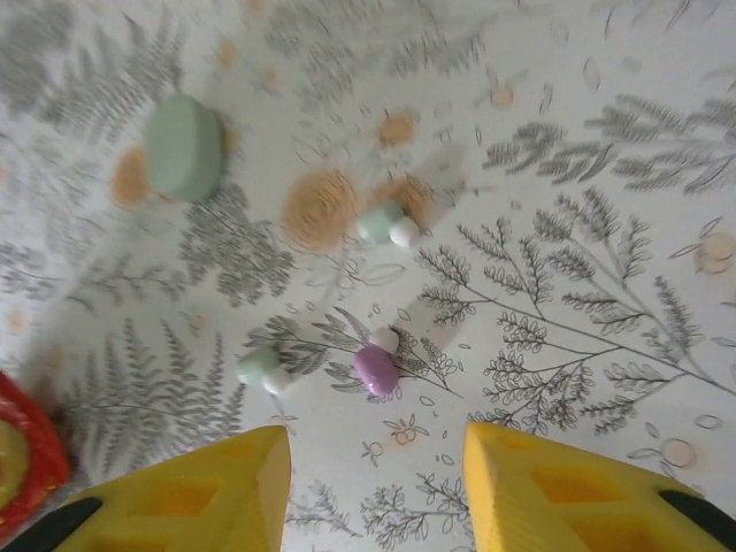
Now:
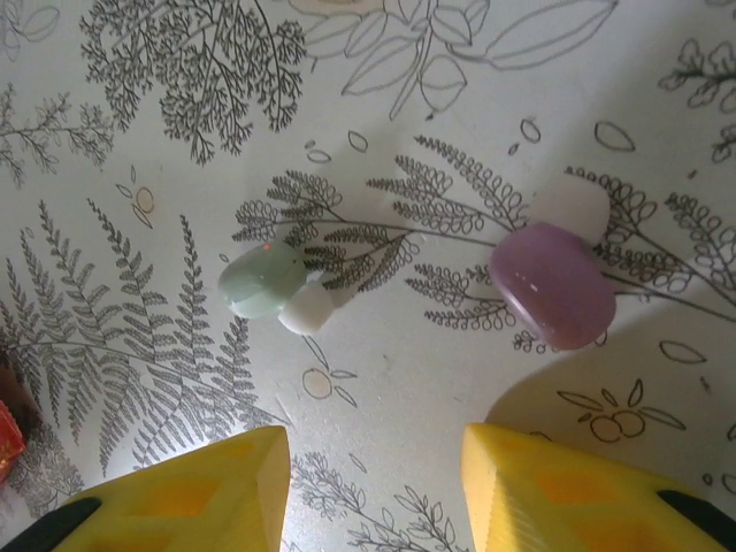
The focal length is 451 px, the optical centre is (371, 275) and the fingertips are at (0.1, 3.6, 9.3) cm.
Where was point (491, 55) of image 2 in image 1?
[364, 279]
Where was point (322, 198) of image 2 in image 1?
[292, 329]
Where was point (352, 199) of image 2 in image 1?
[305, 330]
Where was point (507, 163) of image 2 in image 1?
[367, 321]
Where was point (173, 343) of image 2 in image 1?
[196, 403]
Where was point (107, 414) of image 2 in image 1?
[136, 454]
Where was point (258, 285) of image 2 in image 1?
[256, 366]
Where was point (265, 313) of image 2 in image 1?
[256, 381]
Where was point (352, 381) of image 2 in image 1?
[295, 421]
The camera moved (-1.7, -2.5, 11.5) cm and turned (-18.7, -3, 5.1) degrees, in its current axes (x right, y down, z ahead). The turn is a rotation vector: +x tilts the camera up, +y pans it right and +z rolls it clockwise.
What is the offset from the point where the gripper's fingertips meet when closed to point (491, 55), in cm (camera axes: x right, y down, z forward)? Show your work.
Match in image 1: (364, 279)
Lens distortion: small
Without the rotation = (364, 279) rotated by (18.7, 3, -5.1) degrees = (382, 126)
Shift in x = 382 - 491 = -109 px
Pixels from centre = 382 - 371 = 11 px
Depth = (focal length * move right - pixels from centre * move ahead) / shift = (451 * (-1.7) - 11 * 11.5) / (-109) = (-766.7 - 126.5) / (-109) = -893.2 / (-109) = 8.2 cm
Right of the camera = (x - centre x) * depth / focal length = (491 - 371) * 8.2 / 451 = 2.2 cm
Down from the camera = (y - centre y) * depth / focal length = (55 - 275) * 8.2 / 451 = -4.0 cm
From the fingertips = (right, down, depth) - fingertips = (2.2, -4.0, 8.2) - (0.1, 3.6, 9.3) = (2.1, -7.6, -1.1) cm
Between the fingers? no
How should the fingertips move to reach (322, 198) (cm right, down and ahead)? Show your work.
Match in image 1: (292, 329)
Lens distortion: small, but there's too little parallax to triangulate reliably
Depth by eye: about 10.1 cm
Right of the camera = (x - centre x) * depth / focal length = (322 - 371) * 10.1 / 451 = -1.1 cm
Down from the camera = (y - centre y) * depth / focal length = (198 - 275) * 10.1 / 451 = -1.7 cm
From the fingertips = (right, down, depth) - fingertips = (-1.1, -1.7, 10.1) - (0.1, 3.6, 9.3) = (-1.2, -5.3, 0.8) cm
Between the fingers? no
